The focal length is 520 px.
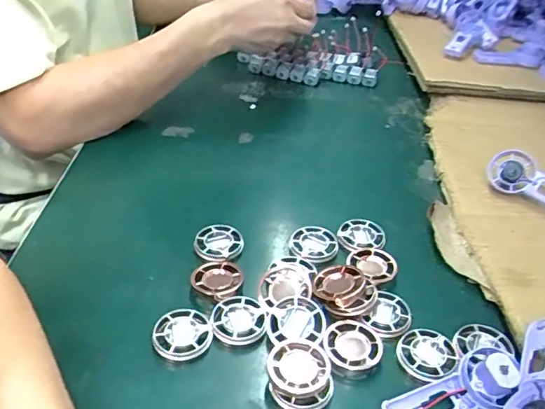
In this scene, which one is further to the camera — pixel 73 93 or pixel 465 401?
pixel 73 93

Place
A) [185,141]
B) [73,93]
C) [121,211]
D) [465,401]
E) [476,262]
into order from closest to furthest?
[465,401], [476,262], [121,211], [73,93], [185,141]

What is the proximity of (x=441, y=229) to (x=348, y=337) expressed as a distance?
15.0cm

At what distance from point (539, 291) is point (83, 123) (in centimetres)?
44.5

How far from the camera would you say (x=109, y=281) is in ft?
1.303

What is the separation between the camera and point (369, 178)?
52.6 cm

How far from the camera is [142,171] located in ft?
1.744

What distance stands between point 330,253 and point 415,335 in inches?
3.81

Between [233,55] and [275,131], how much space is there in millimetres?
218

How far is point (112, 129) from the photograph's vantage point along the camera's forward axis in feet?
1.856

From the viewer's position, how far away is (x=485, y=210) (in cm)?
47.2

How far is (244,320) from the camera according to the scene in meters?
0.370

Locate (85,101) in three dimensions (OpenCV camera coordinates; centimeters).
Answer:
(-18.9, -10.4, 53.0)

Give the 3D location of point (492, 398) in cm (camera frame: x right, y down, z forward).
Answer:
(13.4, 11.8, 31.8)

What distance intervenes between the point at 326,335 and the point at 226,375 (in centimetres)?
7.1

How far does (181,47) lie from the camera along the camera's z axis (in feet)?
1.868

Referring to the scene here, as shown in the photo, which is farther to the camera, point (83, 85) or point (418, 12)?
point (418, 12)

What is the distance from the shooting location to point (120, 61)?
54.0cm

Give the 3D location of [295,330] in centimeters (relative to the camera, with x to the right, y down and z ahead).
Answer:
(1.6, 8.5, 35.3)

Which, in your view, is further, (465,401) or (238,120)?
(238,120)

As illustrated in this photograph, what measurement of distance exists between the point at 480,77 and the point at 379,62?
0.132 meters

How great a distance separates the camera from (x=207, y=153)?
0.567 meters

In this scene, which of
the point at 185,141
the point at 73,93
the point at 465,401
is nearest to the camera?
the point at 465,401
